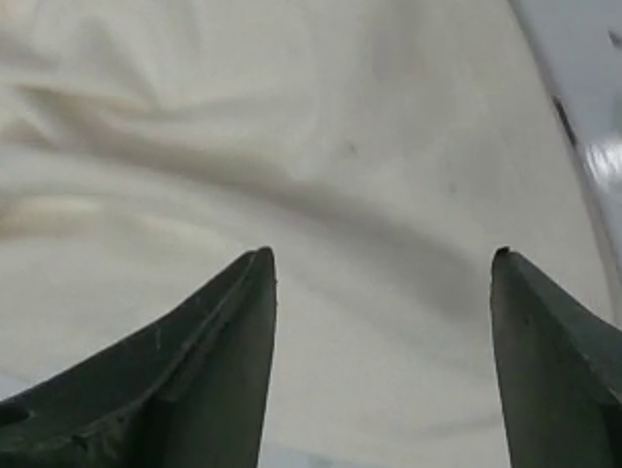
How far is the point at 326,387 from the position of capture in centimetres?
30.1

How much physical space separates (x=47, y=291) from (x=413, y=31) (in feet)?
0.637

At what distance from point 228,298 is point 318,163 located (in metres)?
0.152

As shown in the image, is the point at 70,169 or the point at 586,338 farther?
the point at 70,169

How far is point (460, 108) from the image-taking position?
0.237m

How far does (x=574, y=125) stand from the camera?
224 mm

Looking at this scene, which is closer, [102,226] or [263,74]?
[263,74]

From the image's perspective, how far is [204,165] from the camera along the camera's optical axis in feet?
0.932

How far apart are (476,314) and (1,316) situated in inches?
8.27

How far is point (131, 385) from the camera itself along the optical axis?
0.284 feet

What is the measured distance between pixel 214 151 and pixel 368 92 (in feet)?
0.205

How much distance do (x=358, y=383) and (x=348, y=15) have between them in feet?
0.434

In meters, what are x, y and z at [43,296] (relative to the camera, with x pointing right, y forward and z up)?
(-0.109, 0.343, -0.025)

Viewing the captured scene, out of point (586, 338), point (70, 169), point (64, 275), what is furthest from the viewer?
point (64, 275)

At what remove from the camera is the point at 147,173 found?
29.6 centimetres

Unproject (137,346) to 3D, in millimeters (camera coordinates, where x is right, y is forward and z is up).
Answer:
(-21, 100, -13)

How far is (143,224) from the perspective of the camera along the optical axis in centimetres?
30.6

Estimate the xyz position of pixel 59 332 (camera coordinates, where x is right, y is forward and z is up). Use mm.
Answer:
(-104, 348, -40)

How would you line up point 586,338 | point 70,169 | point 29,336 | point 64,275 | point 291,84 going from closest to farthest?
1. point 586,338
2. point 291,84
3. point 70,169
4. point 64,275
5. point 29,336

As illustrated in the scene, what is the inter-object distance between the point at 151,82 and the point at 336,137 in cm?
7.0

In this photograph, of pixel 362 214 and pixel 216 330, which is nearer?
pixel 216 330

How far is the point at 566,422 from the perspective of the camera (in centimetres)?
8.8

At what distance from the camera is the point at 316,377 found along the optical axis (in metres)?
0.301
